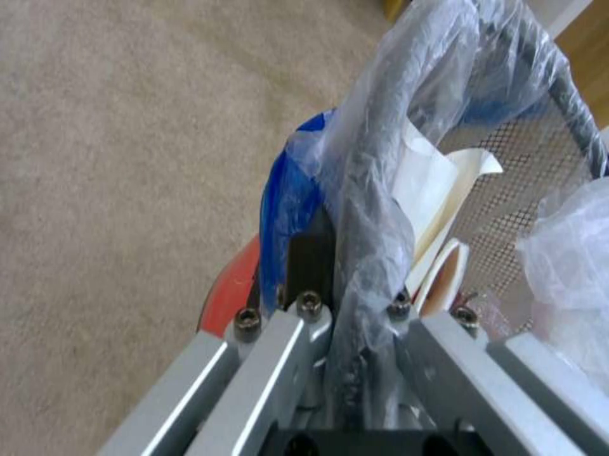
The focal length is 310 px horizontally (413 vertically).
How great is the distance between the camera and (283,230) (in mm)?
140

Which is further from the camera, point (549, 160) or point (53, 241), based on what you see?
point (53, 241)

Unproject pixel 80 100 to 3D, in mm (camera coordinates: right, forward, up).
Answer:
(-356, 492, 148)

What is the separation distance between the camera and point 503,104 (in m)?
0.154

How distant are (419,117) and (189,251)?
420mm

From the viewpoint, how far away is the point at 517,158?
180 mm

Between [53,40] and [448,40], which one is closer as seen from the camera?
[448,40]

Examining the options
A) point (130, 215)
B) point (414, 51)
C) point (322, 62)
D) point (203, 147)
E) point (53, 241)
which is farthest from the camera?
point (322, 62)

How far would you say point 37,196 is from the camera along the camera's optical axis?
1.356ft

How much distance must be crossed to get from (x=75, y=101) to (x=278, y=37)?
1.525 feet

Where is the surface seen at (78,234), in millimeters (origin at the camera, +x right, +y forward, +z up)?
(-308, 420, -10)

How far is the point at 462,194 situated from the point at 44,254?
475 mm

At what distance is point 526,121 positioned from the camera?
164mm

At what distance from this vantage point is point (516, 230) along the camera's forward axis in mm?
202

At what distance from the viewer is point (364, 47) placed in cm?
95.6

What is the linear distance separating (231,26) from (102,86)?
0.311 meters

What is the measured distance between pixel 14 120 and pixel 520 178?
600mm

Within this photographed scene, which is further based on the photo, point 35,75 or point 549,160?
point 35,75

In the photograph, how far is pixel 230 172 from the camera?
0.572 metres

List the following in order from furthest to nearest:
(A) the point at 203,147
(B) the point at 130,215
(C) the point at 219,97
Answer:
(C) the point at 219,97 > (A) the point at 203,147 > (B) the point at 130,215

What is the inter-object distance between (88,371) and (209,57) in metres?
0.488

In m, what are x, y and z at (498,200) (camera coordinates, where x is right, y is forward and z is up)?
(0.124, 0.198, 0.011)

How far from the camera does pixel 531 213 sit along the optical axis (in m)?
0.192
